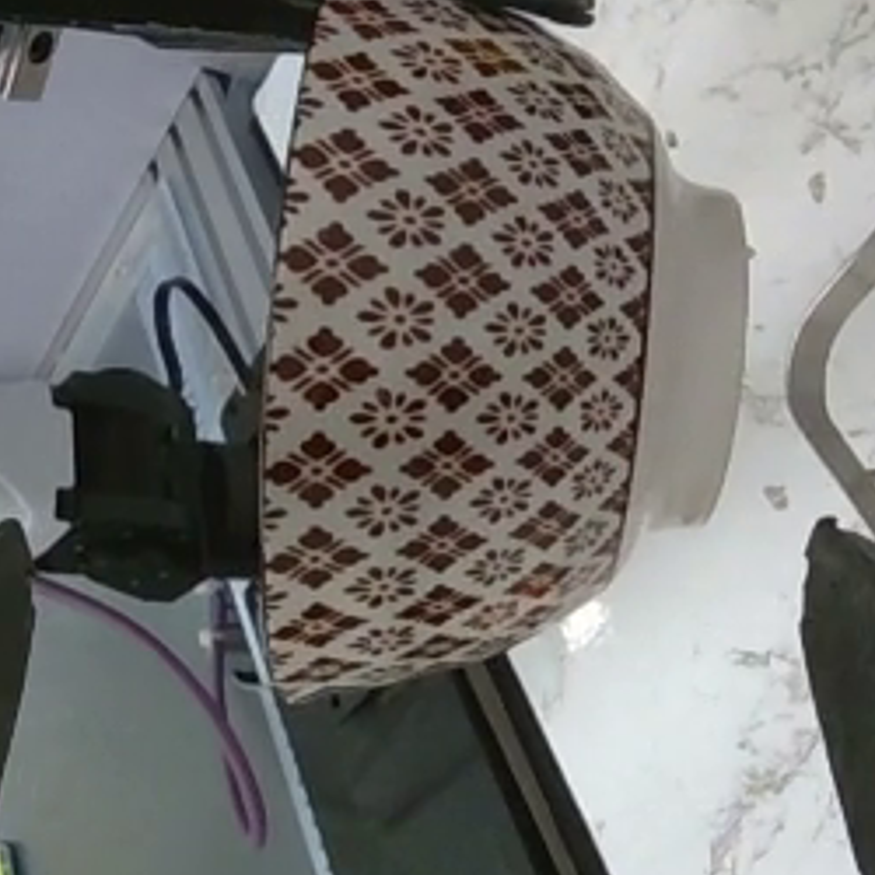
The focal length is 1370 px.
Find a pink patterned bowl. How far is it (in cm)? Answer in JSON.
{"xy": [512, 299], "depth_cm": 16.9}
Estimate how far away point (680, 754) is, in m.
0.47
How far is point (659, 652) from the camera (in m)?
0.48
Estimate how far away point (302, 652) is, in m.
0.18
